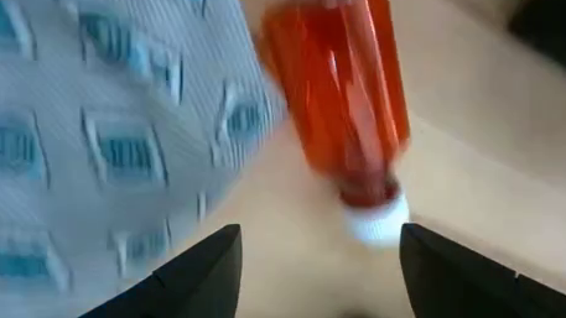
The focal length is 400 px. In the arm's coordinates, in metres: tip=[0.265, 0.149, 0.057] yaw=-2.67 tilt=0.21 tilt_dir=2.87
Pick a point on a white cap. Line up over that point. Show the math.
White cap: at (377, 222)
Spot straight below the gripper: (286, 133)
Offset right in the picture ≈ 0.034 m
Offset up in the picture ≈ -0.031 m
Picture right, in the arm's axes = (cos(yaw), sin(yaw)) = (cos(-2.67), sin(-2.67)) = (-0.891, -0.454)
Picture up, in the arm's axes = (-sin(yaw), cos(yaw)) = (0.454, -0.891)
Move = offset right · picture right + offset up · picture up = 0.034 · (-0.891, -0.454) + (-0.031) · (0.454, -0.891) = (-0.044, 0.012) m
Target = tip + move = (0.265, 0.149) + (-0.044, 0.012) = (0.221, 0.161) m
Length of the move = √((-0.044)² + 0.012²) = 0.046 m
Lined up to begin with (within 0.02 m)? 0.046 ≥ 0.02, so no
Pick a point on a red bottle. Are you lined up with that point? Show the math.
Red bottle: at (327, 30)
Spot straight below the gripper: (286, 133)
Offset right in the picture ≈ 0.008 m
Offset up in the picture ≈ 0.047 m
Picture right, in the arm's axes = (cos(yaw), sin(yaw)) = (cos(-2.67), sin(-2.67)) = (-0.891, -0.454)
Picture up, in the arm's axes = (-sin(yaw), cos(yaw)) = (0.454, -0.891)
Move = offset right · picture right + offset up · picture up = 0.008 · (-0.891, -0.454) + 0.047 · (0.454, -0.891) = (0.014, -0.046) m
Target = tip + move = (0.265, 0.149) + (0.014, -0.046) = (0.279, 0.103) m
Length of the move = √(0.014² + (-0.046)²) = 0.048 m
Lined up (within 0.02 m)? 0.048 ≥ 0.02, so no
